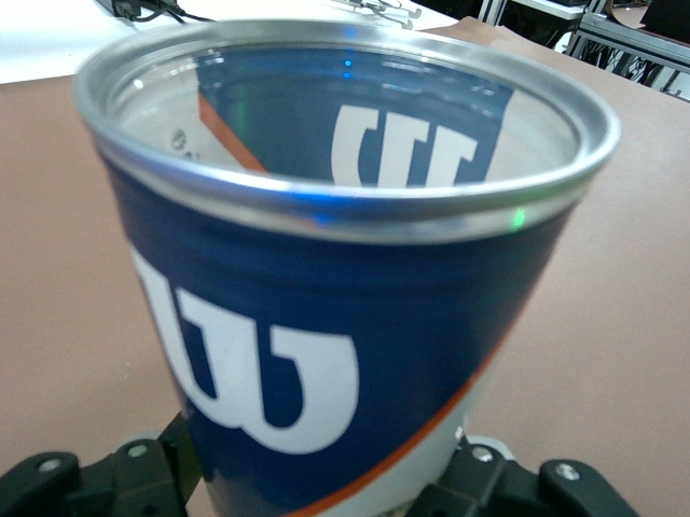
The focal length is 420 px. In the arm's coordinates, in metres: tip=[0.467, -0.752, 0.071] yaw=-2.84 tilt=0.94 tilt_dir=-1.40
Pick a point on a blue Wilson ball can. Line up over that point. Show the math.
Blue Wilson ball can: pixel (346, 196)
Going straight down, the gripper lands at: (305, 488)
Error right in the picture ≈ -0.010 m (as if seen from straight overhead; perspective puts the point's pixel right of the landing spot)
Error up in the picture ≈ -0.031 m (as if seen from straight overhead; perspective puts the point's pixel above the landing spot)
Picture right, in the arm's axes = (cos(yaw), sin(yaw)) = (cos(-2.84), sin(-2.84)) = (-0.955, -0.297)
Picture up, in the arm's axes = (-sin(yaw), cos(yaw)) = (0.297, -0.955)
Move = error right · picture right + error up · picture up = -0.010 · (-0.955, -0.297) + (-0.031) · (0.297, -0.955) = (0.000, 0.033) m
Target = tip + move = (0.467, -0.752) + (0.000, 0.033) = (0.467, -0.719) m
Distance to move = √(0.000² + 0.033²) = 0.033 m
Lined up before the move (within 0.02 m)? 0.033 ≥ 0.02, so no
